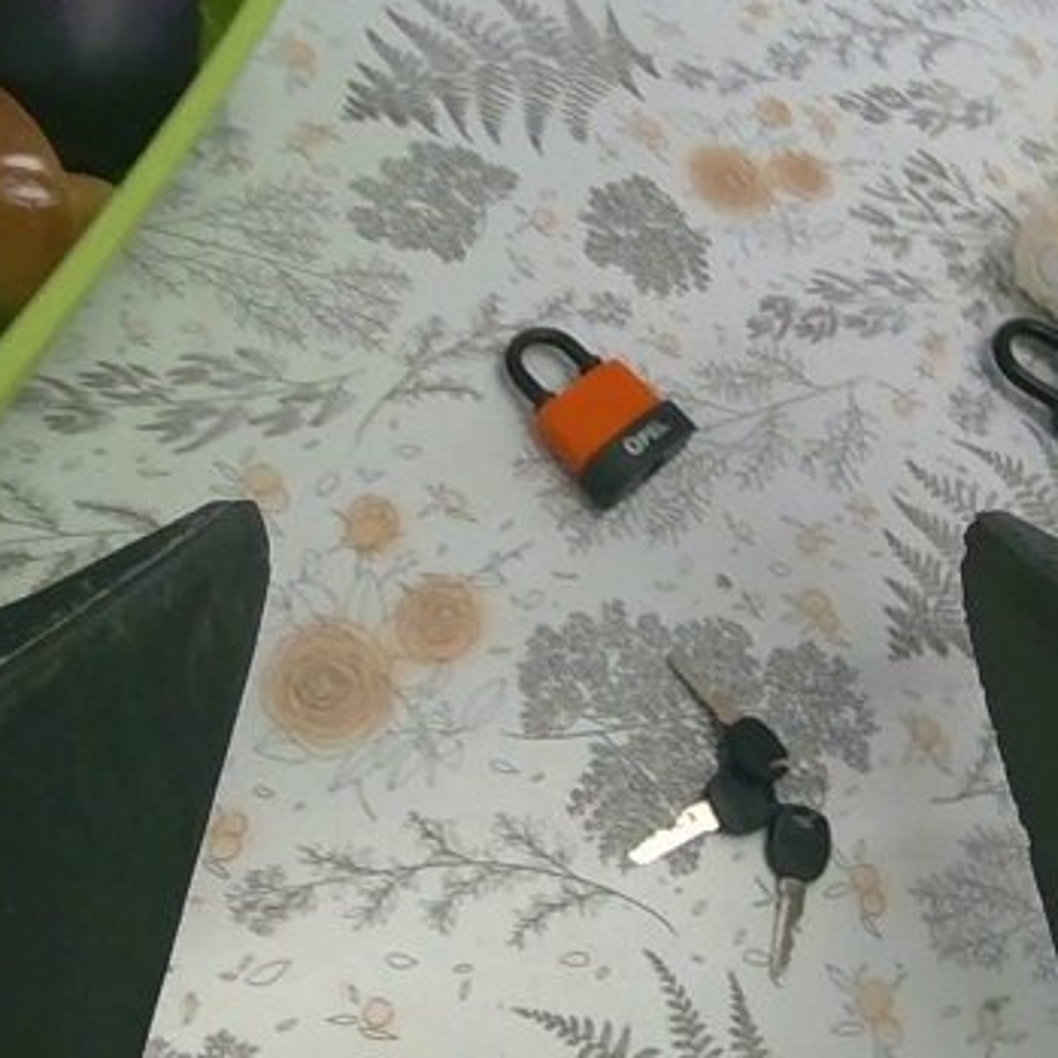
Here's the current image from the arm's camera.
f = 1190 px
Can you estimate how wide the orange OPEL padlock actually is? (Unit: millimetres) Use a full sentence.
The span of the orange OPEL padlock from edge to edge is 42 millimeters.

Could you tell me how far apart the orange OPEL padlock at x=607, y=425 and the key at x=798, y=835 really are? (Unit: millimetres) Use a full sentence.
The direct distance between the orange OPEL padlock at x=607, y=425 and the key at x=798, y=835 works out to 151 millimeters.

